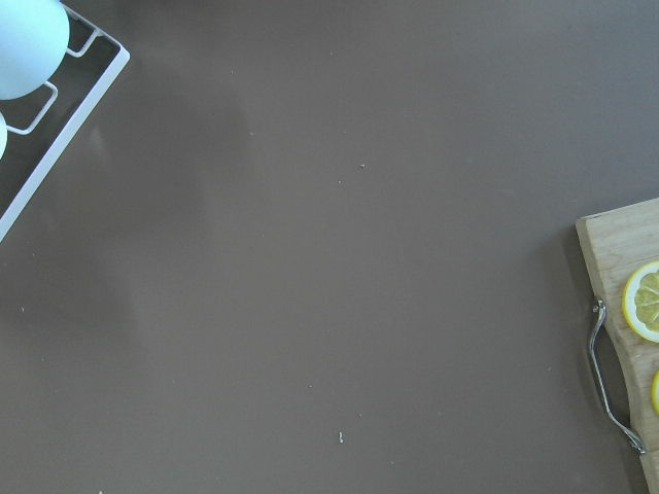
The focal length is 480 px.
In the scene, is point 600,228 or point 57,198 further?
point 57,198

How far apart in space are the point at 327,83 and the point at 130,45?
0.523 feet

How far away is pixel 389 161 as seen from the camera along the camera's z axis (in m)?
0.37

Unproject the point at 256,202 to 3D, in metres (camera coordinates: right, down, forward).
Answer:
(-0.056, -0.037, 0.369)

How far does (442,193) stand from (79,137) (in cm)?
28.5

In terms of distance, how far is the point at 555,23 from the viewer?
14.75 inches

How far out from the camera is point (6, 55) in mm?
269

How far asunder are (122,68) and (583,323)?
40.7 cm

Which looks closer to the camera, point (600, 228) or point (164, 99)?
point (600, 228)

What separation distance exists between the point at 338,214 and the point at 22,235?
245 mm

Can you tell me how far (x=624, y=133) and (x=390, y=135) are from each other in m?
0.18

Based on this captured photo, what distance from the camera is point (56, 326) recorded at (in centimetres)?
36.5

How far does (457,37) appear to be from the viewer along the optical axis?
0.38 metres

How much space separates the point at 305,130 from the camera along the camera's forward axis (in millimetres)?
372

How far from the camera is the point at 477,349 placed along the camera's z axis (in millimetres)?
360

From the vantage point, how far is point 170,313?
0.36 meters

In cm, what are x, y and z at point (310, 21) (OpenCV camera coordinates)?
(-1.5, -18.0, 37.7)

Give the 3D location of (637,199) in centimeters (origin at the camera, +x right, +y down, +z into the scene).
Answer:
(23.6, -3.9, 36.6)

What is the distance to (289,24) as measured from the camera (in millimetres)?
377

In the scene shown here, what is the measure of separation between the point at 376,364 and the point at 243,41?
0.27 metres
